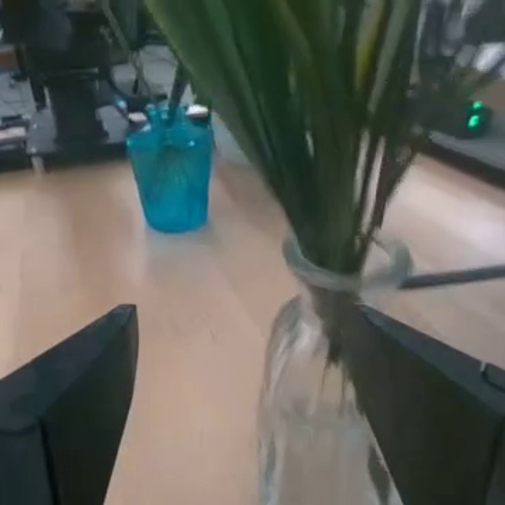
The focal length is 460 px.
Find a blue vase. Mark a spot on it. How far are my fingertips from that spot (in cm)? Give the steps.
Where the fingertips would meet: at (250, 326), depth ≈ 10.9 cm
Blue vase: at (169, 147), depth ≈ 34.6 cm
Forward = object depth - fingertip depth = 34.6 - 10.9 = 23.7 cm
Right of the fingertips ≈ -3.8 cm
Down from the fingertips ≈ -9.5 cm
Distance = sqrt(forward^2 + right^2 + down^2) = sqrt(23.7^2 + (-3.8)^2 + (-9.5)^2) = 25.8 cm
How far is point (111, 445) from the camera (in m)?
0.08
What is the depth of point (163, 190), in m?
0.36
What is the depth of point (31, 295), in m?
0.31
